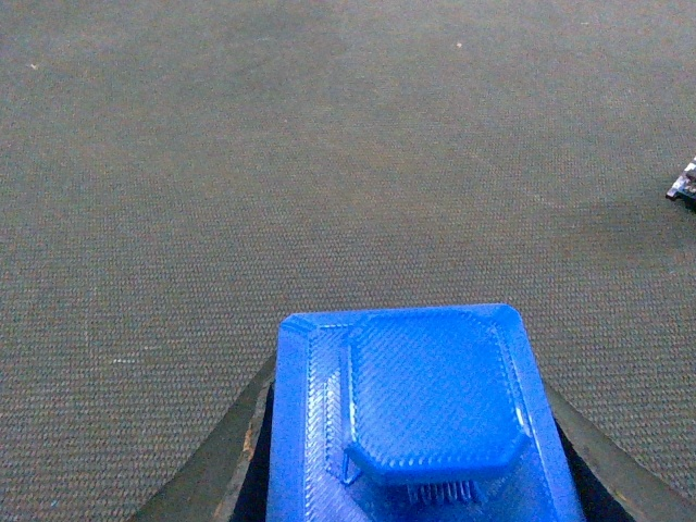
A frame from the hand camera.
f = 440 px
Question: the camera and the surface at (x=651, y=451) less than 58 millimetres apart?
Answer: No.

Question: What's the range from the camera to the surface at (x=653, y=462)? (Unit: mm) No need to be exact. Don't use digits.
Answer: One hundred twenty-nine millimetres.

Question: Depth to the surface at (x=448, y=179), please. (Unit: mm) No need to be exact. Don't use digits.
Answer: Two hundred eleven millimetres.

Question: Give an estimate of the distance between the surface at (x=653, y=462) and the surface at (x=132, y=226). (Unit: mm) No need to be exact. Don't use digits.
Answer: Two hundred eleven millimetres.

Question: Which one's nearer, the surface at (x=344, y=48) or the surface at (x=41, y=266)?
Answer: The surface at (x=41, y=266).

